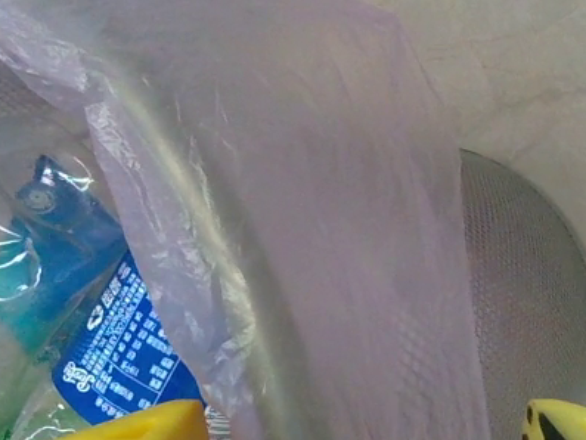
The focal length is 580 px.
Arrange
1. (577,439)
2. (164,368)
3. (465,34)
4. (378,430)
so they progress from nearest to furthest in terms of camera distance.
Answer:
(577,439) < (378,430) < (164,368) < (465,34)

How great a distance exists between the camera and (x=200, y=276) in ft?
0.259

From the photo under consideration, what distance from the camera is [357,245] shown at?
0.342 feet

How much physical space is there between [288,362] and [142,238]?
27 millimetres

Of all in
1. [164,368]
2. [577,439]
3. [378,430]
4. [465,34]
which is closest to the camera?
[577,439]

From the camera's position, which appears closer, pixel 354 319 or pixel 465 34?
pixel 354 319

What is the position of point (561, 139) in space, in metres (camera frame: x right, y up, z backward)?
(0.152, 0.046, -0.314)

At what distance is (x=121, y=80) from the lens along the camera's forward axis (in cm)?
8.7

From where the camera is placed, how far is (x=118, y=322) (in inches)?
6.03

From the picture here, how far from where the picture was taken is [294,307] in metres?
0.085

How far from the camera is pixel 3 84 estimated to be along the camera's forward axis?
160 millimetres

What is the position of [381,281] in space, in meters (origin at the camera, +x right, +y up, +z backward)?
(0.017, -0.011, -0.107)

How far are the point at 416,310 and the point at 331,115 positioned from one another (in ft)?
0.138

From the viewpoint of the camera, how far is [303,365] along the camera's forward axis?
0.082 meters

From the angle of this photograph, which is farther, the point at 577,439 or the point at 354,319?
the point at 354,319

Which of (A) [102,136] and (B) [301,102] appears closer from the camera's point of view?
(A) [102,136]

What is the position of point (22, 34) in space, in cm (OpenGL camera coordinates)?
(-4.3, 2.9, -9.6)

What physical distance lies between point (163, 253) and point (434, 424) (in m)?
0.065

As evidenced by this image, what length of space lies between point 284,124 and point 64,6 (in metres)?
0.040

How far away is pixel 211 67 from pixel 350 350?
0.169 ft

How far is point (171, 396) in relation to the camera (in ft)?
0.485

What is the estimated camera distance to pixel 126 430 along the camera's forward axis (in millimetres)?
83

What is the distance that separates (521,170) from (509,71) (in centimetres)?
5.9
